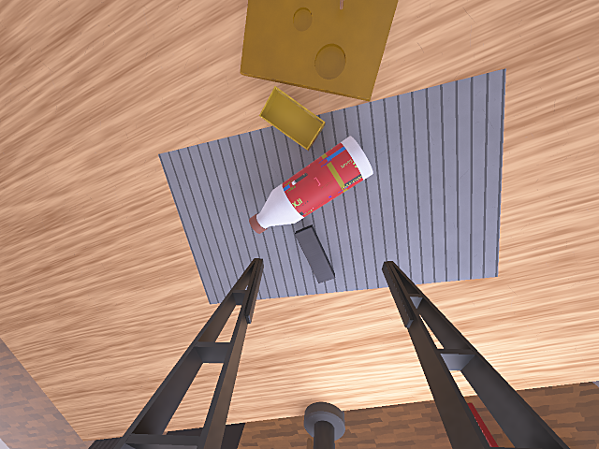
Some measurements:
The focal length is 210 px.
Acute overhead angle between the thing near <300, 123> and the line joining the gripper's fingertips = 33 degrees
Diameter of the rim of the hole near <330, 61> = 41 millimetres
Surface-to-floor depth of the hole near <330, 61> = 6 millimetres
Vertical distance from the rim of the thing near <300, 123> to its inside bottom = 19 millimetres
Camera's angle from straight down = 17 degrees
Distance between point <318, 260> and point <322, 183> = 138 millimetres
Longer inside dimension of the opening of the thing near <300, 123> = 81 millimetres
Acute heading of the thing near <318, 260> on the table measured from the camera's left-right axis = 65 degrees
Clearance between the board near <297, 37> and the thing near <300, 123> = 11 millimetres
